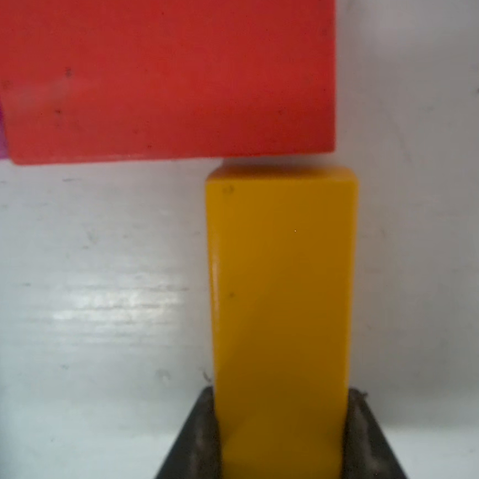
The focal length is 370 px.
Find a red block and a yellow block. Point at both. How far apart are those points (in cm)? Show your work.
Red block: pixel (154, 64), depth: about 6.7 cm
Yellow block: pixel (257, 331), depth: about 7.6 cm
Difference in the image plane: about 5.1 cm
Depth difference = 7.6 - 6.7 = 0.9 cm
Distance = sqrt(difference in the image plane^2 + depth difference^2) = sqrt(5.1^2 + 0.9^2) = 5.2 cm
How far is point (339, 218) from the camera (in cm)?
7.1
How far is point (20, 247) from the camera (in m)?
0.087
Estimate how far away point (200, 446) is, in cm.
7.7
